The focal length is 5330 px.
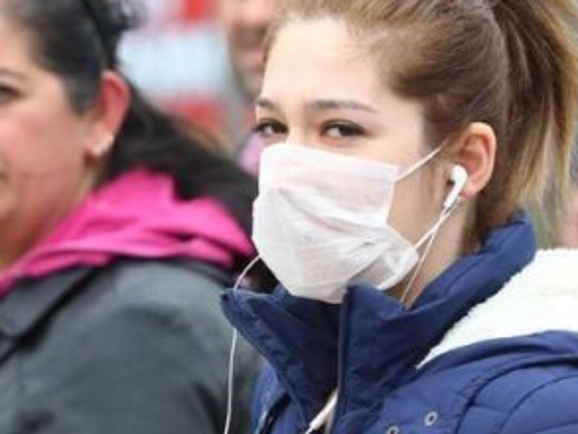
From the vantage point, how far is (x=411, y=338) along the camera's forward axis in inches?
249

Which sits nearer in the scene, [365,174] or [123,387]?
[365,174]

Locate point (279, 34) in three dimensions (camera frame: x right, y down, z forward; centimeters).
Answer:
(-1, -23, 670)

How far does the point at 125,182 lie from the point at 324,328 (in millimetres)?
2894

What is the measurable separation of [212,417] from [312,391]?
1926mm

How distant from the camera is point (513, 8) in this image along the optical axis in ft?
22.5

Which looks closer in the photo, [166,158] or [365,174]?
[365,174]

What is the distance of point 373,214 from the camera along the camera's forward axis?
252 inches

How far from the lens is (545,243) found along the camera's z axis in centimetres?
764

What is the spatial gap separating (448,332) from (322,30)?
44 cm

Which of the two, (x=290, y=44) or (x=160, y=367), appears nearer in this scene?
(x=290, y=44)

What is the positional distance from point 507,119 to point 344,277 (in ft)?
1.30

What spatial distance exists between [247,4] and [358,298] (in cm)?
589

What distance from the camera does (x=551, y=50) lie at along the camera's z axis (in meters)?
6.85

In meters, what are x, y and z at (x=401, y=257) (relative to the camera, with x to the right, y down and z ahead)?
(0.14, 0.05, 6.44)

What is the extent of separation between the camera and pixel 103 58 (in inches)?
375

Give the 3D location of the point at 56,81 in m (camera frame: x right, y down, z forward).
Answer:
(-0.41, -0.24, 9.33)

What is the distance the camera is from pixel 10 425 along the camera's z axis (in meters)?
8.54

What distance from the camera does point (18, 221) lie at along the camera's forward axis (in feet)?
30.4

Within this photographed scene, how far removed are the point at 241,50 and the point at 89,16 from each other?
107 inches

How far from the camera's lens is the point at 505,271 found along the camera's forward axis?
6487mm
